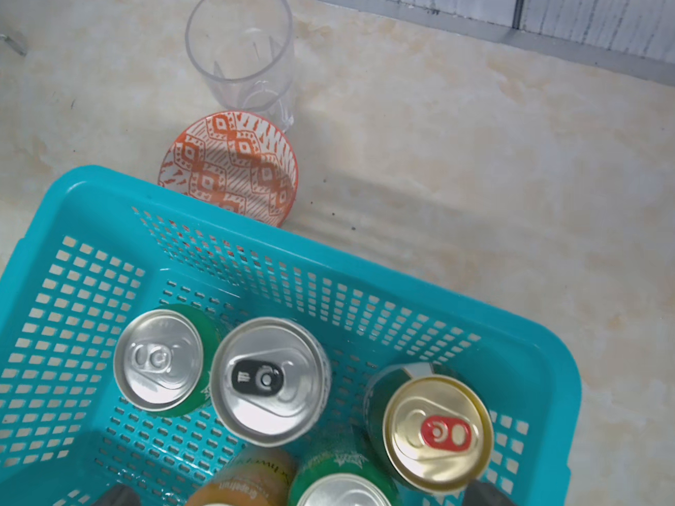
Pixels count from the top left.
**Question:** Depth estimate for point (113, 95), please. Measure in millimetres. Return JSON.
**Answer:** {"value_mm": 371}

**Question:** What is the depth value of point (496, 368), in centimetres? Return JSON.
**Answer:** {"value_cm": 22.1}

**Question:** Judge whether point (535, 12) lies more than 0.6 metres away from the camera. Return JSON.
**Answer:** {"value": false}

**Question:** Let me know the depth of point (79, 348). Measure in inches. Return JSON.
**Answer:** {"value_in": 10.0}

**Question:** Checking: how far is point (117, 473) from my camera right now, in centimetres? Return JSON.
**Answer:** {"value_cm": 26.7}

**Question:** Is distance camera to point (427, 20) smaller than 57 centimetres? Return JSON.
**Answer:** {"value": true}

